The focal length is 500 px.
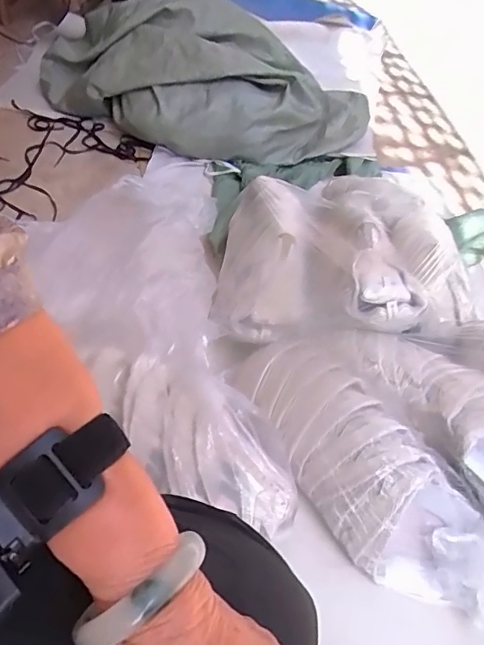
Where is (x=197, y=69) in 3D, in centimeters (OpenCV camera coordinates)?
(-10.0, -56.8, 111.7)

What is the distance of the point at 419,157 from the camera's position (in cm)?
142.5

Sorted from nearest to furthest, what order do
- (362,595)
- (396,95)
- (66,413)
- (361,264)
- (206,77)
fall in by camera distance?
1. (66,413)
2. (362,595)
3. (361,264)
4. (206,77)
5. (396,95)

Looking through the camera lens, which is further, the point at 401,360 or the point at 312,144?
the point at 312,144

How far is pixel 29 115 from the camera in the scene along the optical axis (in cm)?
127.3

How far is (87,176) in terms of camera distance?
3.796 ft

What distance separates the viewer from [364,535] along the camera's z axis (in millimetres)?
656

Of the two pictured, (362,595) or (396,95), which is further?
(396,95)

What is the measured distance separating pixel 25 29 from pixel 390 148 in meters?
1.22

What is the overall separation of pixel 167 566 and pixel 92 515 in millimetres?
39

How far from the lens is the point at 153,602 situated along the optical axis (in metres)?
0.21

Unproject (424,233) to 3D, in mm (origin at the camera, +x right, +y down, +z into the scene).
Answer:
(316, -154, 864)

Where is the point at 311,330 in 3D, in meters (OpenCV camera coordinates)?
(0.108, 0.012, 0.778)

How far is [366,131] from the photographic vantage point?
1.46 meters

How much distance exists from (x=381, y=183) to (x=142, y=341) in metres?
0.58

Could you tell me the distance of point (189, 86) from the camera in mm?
1110

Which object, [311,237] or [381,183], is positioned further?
[381,183]

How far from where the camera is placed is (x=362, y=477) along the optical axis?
64.9 cm

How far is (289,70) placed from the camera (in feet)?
4.13

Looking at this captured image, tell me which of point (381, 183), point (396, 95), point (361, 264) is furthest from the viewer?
point (396, 95)

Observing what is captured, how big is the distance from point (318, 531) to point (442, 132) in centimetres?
134.3

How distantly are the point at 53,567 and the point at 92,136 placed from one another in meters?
1.17

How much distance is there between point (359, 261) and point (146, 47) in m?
0.79
